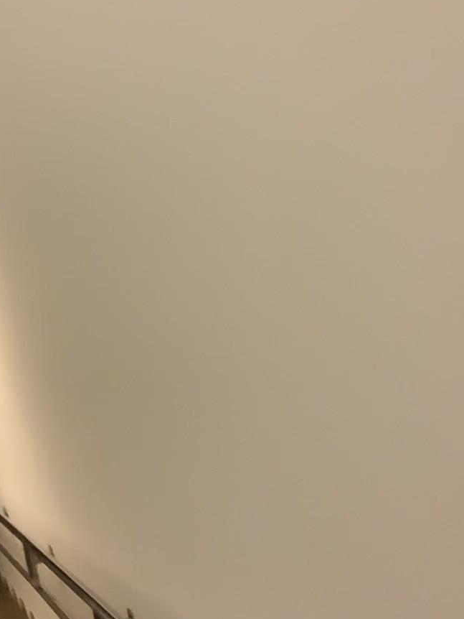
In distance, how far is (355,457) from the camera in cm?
127

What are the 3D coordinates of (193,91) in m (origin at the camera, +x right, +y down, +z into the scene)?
(-0.05, -0.28, 1.45)

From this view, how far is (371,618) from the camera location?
136 centimetres

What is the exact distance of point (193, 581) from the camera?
6.91ft

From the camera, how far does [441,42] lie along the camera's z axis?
892 mm

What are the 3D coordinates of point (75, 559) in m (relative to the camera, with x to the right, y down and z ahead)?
(-0.47, 0.74, 3.41)

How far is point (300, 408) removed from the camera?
139cm

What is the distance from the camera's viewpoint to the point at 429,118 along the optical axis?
37.1 inches

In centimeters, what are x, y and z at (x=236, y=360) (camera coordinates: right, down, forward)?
(1, 7, 156)

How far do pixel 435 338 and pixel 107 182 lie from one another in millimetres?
1064

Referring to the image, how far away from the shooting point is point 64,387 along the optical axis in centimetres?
285

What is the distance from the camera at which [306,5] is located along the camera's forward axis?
1.09 meters

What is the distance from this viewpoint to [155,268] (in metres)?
1.84
